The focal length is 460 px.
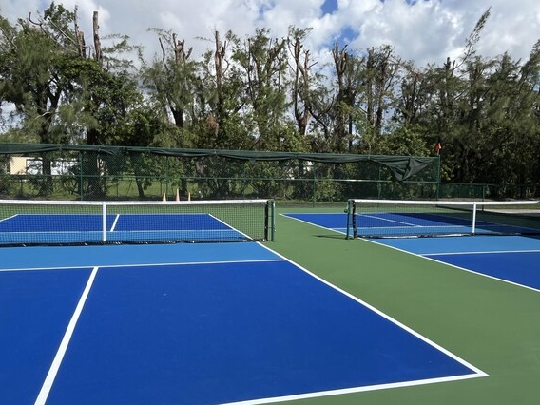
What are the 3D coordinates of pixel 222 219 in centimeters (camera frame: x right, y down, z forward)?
(-174, 62, 1702)

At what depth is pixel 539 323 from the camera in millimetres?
5544

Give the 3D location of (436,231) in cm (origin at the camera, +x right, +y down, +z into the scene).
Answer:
(519, 90, 1416)

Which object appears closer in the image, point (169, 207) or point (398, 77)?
point (169, 207)

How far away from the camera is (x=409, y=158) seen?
22.9 m

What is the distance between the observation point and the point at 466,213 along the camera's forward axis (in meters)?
20.1

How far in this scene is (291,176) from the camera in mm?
22060

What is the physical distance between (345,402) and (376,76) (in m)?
31.5

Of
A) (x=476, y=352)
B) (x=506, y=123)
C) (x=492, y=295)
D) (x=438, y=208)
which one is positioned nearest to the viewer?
(x=476, y=352)

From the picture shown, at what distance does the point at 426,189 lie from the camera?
23.4 meters

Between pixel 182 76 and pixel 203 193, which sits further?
pixel 182 76

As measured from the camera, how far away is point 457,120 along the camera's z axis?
99.7 ft

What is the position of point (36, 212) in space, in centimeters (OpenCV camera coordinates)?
(-901, 38, 1786)

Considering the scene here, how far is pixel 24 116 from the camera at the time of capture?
23.4m

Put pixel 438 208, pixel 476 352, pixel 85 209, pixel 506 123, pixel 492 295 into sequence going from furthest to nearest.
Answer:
pixel 506 123
pixel 438 208
pixel 85 209
pixel 492 295
pixel 476 352

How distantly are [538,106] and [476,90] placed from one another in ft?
20.3

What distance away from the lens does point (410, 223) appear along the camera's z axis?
54.1 feet

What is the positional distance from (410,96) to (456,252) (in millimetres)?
25250

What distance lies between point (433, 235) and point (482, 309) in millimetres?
6876

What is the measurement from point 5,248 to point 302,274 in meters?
6.68

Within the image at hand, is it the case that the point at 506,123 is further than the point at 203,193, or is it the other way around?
the point at 506,123

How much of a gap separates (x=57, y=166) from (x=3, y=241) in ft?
29.2

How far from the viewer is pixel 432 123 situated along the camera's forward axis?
31.6 metres
